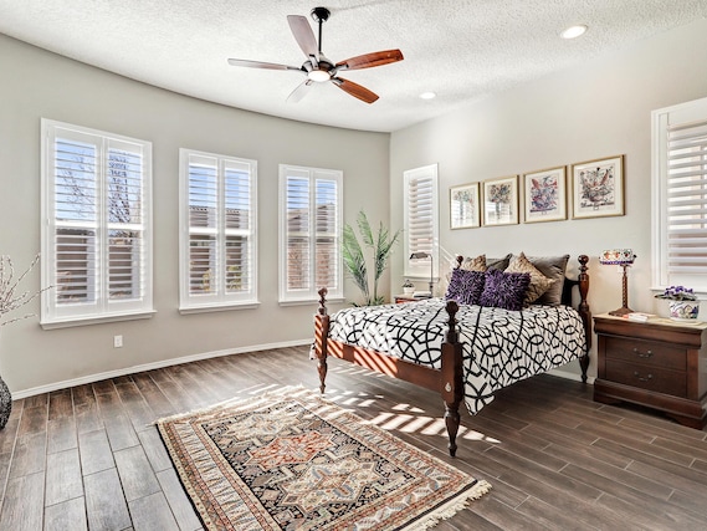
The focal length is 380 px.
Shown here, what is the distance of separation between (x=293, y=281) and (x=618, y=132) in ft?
13.3

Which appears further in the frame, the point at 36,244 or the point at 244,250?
the point at 244,250

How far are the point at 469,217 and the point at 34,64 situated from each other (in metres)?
4.74

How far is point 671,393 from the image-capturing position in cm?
285

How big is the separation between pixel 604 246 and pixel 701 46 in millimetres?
1746

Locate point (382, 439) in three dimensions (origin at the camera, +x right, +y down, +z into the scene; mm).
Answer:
(194, 1178, 2596)

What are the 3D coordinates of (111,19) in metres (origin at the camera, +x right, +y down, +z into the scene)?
(-1.90, -1.93, 3.03)

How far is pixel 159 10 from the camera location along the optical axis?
293 centimetres

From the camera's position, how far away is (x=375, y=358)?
3.14 metres

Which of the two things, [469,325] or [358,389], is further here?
[358,389]

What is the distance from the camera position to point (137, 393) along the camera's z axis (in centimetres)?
353

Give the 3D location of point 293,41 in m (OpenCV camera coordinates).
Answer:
(-0.53, -1.98, 3.40)

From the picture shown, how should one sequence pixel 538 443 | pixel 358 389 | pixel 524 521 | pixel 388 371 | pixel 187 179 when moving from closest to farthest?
pixel 524 521
pixel 538 443
pixel 388 371
pixel 358 389
pixel 187 179

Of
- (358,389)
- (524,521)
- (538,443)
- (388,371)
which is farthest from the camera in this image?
(358,389)

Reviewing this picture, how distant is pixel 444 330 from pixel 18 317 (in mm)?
3694

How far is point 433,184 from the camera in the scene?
539 centimetres

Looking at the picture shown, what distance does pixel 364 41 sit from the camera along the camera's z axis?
11.1 ft

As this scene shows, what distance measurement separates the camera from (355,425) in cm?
282

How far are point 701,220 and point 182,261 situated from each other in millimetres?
5046

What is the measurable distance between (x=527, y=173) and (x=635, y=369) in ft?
7.45

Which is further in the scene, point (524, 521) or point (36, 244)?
point (36, 244)

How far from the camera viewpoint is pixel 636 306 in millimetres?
3441

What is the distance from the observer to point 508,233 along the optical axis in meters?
4.49
